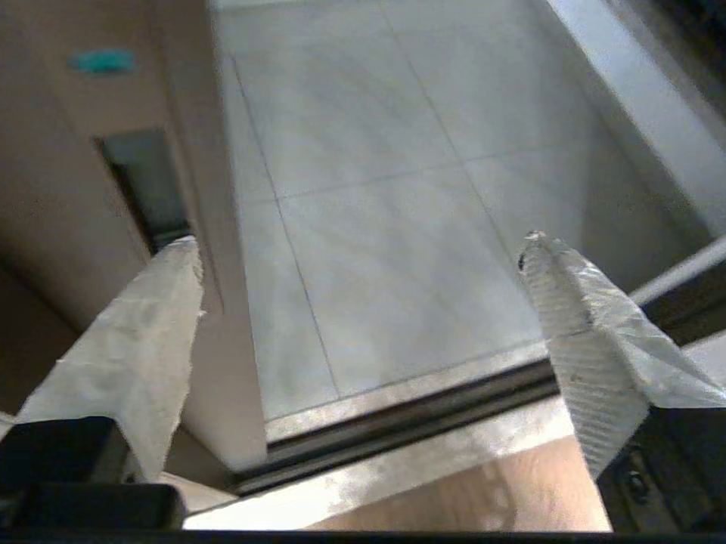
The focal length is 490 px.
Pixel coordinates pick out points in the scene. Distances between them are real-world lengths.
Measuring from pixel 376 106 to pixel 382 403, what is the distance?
1045 mm

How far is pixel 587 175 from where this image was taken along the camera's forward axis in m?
1.831

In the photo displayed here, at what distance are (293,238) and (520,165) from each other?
2.817ft

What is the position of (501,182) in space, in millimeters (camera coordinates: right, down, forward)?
(474, -310, 1746)

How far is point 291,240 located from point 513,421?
0.821m

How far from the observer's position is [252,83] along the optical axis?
1.696m

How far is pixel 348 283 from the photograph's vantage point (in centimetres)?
151.2

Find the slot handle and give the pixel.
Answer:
(147, 184)

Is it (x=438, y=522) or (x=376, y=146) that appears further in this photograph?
(x=376, y=146)

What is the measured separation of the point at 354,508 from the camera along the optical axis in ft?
3.849

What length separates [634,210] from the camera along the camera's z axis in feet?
5.950

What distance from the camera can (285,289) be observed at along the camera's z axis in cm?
146.8

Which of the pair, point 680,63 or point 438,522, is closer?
point 438,522

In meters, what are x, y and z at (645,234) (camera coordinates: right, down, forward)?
(0.975, -0.130, 1.783)

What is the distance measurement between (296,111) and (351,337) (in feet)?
2.667

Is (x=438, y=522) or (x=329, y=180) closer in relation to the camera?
(x=438, y=522)

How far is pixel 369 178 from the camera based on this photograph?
1654 millimetres

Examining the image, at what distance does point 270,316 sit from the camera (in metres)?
1.430
